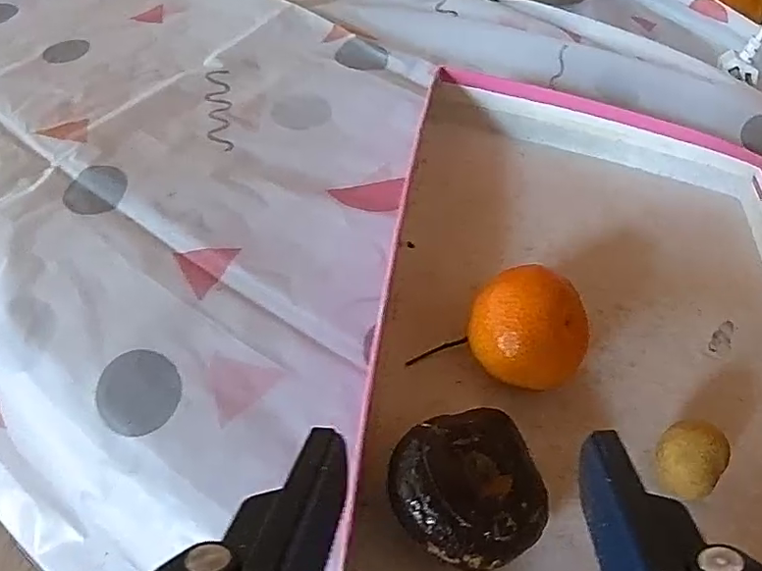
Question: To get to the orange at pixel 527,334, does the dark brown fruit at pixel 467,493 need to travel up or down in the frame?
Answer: Up

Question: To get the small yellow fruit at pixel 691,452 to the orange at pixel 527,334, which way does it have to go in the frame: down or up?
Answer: Up

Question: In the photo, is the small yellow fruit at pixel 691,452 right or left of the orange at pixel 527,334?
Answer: Right

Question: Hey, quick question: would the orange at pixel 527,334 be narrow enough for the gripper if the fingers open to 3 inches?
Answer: Yes

